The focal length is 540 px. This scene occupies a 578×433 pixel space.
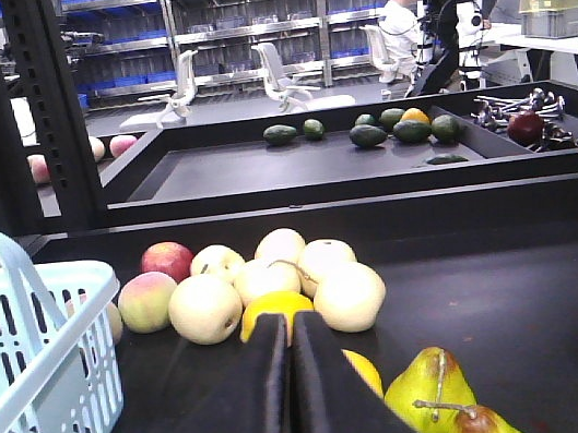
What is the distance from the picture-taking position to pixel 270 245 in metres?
0.749

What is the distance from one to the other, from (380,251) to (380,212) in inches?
2.51

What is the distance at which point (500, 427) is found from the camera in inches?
14.60

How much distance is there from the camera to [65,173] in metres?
0.868

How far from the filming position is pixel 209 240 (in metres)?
0.871

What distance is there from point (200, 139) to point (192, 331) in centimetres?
110.2

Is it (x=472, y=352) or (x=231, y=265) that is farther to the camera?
(x=231, y=265)

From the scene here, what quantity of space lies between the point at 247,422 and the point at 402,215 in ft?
2.645

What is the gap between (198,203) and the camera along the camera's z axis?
3.156ft

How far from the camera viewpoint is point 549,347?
571mm

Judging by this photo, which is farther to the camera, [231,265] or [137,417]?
[231,265]

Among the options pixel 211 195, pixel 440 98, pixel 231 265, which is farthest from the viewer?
pixel 440 98

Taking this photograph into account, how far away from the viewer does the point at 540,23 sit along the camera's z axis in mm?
2751

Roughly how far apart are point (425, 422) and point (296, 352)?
1.211ft

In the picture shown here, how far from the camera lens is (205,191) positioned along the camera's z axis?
1226mm

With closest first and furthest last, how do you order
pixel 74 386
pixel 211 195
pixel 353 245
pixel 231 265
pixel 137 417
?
pixel 74 386
pixel 137 417
pixel 231 265
pixel 353 245
pixel 211 195

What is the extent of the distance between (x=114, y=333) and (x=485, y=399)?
0.423 metres

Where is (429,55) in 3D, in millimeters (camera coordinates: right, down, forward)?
(683, -788, 2648)

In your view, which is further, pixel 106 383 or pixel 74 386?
pixel 106 383

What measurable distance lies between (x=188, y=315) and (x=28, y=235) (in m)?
0.475

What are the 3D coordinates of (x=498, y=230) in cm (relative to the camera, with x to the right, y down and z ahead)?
(32.8, 2.2, 85.4)

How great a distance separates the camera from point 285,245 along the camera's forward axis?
74.7 cm

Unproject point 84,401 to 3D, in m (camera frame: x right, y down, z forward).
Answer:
(-0.175, 0.159, 0.465)
